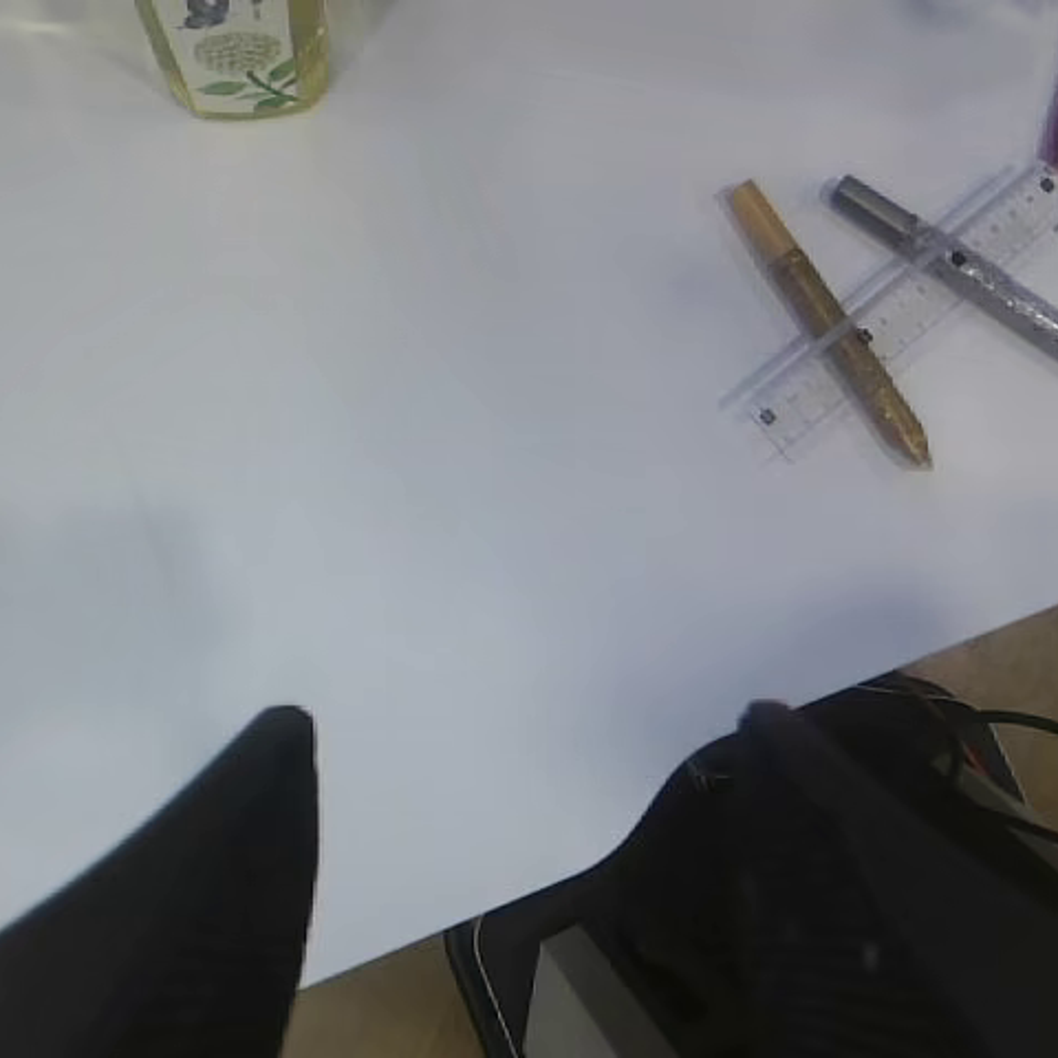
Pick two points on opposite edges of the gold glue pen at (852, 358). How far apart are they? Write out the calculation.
True size ≈ 12.8 cm
Opposite edges: (735, 189), (927, 466)
Size in the image = √((927 - 735)² + (466 - 189)²) = 337 px
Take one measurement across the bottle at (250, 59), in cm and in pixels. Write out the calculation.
True size ≈ 5.8 cm
Opposite edges: (157, 59), (327, 59)
Size in the image = 327 - 157 = 170 px
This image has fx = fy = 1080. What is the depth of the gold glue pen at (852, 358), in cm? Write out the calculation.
Depth = focal length × true size / size in the image = 1080 × 12.8 / 337 = 41.0 cm
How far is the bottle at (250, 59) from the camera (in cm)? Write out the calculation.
Depth = focal length × true size / size in the image = 1080 × 5.8 / 170 = 36.8 cm
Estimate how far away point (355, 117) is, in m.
0.416
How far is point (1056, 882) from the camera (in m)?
0.701
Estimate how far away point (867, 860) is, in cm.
8.6
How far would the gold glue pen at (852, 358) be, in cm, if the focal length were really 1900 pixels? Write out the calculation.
Depth = focal length × true size / size in the image = 1900 × 12.8 / 337 = 72.2 cm
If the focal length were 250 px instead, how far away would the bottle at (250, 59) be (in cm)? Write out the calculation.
Depth = focal length × true size / size in the image = 250 × 5.8 / 170 = 8.5 cm
